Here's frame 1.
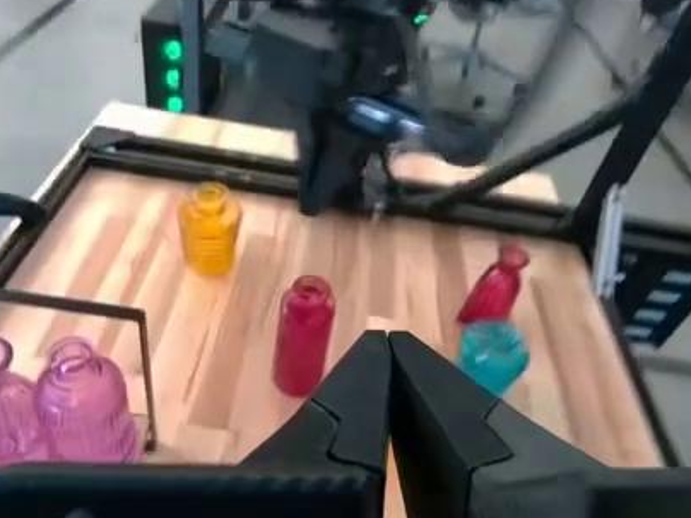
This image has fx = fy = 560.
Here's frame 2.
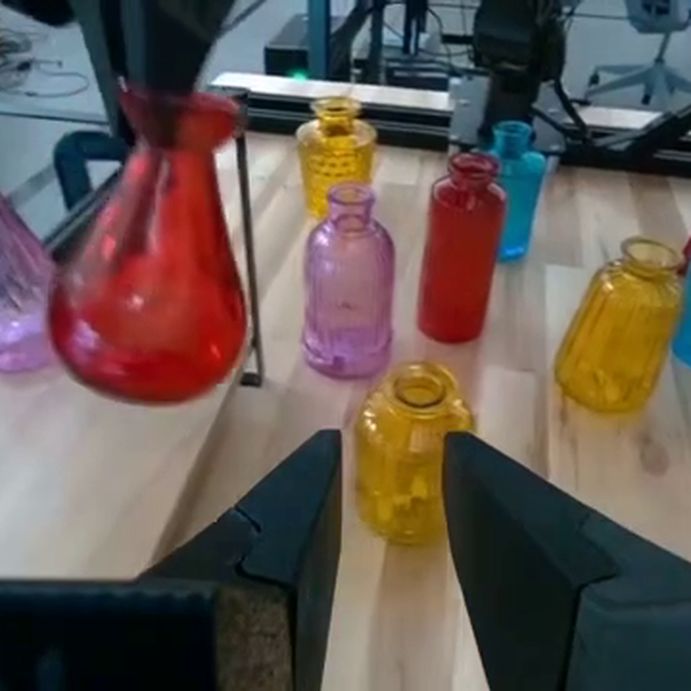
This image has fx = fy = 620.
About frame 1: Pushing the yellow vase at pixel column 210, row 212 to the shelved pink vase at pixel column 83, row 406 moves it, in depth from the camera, closer
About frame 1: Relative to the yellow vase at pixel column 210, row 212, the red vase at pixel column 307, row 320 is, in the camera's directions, 11.7 centimetres to the right, 10.7 centimetres down and 13.2 centimetres back.
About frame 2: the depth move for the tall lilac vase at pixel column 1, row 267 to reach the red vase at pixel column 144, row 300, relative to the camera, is closer
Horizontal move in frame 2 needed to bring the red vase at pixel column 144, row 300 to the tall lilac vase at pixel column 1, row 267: left.
